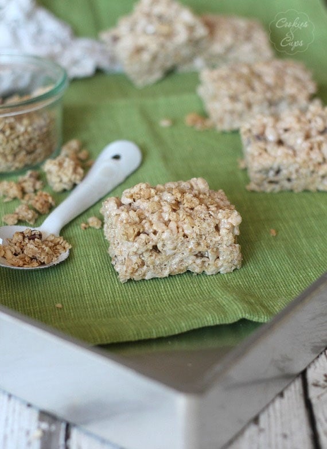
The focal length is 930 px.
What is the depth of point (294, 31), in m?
0.58
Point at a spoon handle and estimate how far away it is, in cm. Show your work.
Position in the image: (96, 183)
Edges: (47, 231), (135, 145)
Size in pixels = √((135 - 47)² + (231 - 145)²) = 123 px
Actual size ≈ 6.1 cm
Distance = focal length · actual size / size in pixels = 930 · 6.1 / 123 = 46.1 cm
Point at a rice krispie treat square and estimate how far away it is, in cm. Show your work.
Position in the image: (172, 230)
Edges: (104, 230), (238, 230)
Size in pixels = 238 - 104 = 134 px
Actual size ≈ 5.8 cm
Distance = focal length · actual size / size in pixels = 930 · 5.8 / 134 = 40.3 cm
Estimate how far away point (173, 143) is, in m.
0.51
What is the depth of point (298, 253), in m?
0.43
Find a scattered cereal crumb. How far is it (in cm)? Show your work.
Position in the image: (63, 173)
Edges: (43, 169), (83, 176)
Size in pixels = √((83 - 43)² + (176 - 169)²) = 41 px
Actual size ≈ 2.0 cm
Distance = focal length · actual size / size in pixels = 930 · 2.0 / 41 = 45.4 cm
